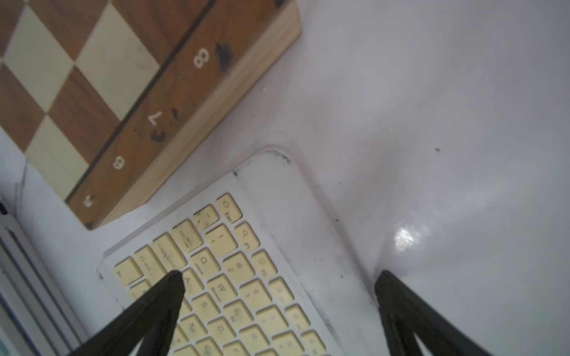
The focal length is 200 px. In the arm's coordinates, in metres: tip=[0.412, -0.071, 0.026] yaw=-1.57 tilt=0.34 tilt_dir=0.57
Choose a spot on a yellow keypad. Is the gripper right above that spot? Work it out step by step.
Yellow keypad: pixel (240, 277)
Going straight down, the gripper lands at: (284, 266)
Error right in the picture ≈ -0.026 m
Error up in the picture ≈ -0.010 m
Picture right, in the arm's axes = (cos(yaw), sin(yaw)) = (cos(-1.57), sin(-1.57)) = (0.001, -1.000)
Picture up, in the arm's axes = (-sin(yaw), cos(yaw)) = (1.000, 0.001)
Move = error right × picture right + error up × picture up = -0.026 × (0.001, -1.000) + (-0.010) × (1.000, 0.001) = (-0.010, 0.026) m
Goal = tip + move = (0.412, -0.071) + (-0.010, 0.026) = (0.402, -0.045) m
Length of the move = √((-0.010)² + 0.026²) = 0.028 m
Lined up (within 0.02 m)? 0.028 ≥ 0.02, so no
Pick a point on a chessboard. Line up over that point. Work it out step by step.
Chessboard: pixel (92, 92)
Going straight down, the gripper lands at: (284, 266)
Error right in the picture ≈ -0.070 m
Error up in the picture ≈ 0.081 m
Picture right, in the arm's axes = (cos(yaw), sin(yaw)) = (cos(-1.57), sin(-1.57)) = (0.001, -1.000)
Picture up, in the arm's axes = (-sin(yaw), cos(yaw)) = (1.000, 0.001)
Move = error right × picture right + error up × picture up = -0.070 × (0.001, -1.000) + 0.081 × (1.000, 0.001) = (0.081, 0.070) m
Goal = tip + move = (0.412, -0.071) + (0.081, 0.070) = (0.493, -0.001) m
Length of the move = √(0.081² + 0.070²) = 0.107 m
Lined up before moving (within 0.02 m)? 0.107 ≥ 0.02, so no
